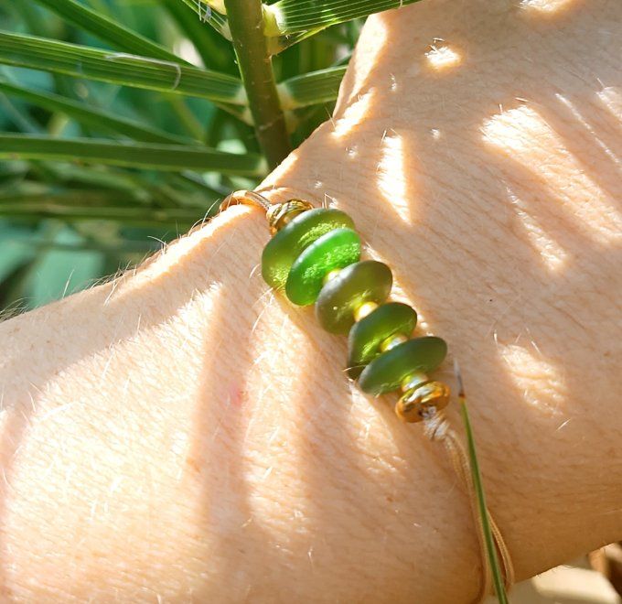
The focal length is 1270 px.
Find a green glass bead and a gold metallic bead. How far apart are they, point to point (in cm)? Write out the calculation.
Green glass bead: pixel (298, 242), depth ≈ 16.2 cm
Gold metallic bead: pixel (422, 401), depth ≈ 15.3 cm
Gap across the image ≈ 2.5 cm
Depth gap = 16.2 - 15.3 = 0.9 cm
Distance = √(gap across the image² + depth gap²) = √(2.5² + 0.9²) = 2.7 cm
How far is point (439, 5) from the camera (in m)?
0.18
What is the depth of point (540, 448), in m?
0.15
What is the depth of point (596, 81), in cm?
16.7
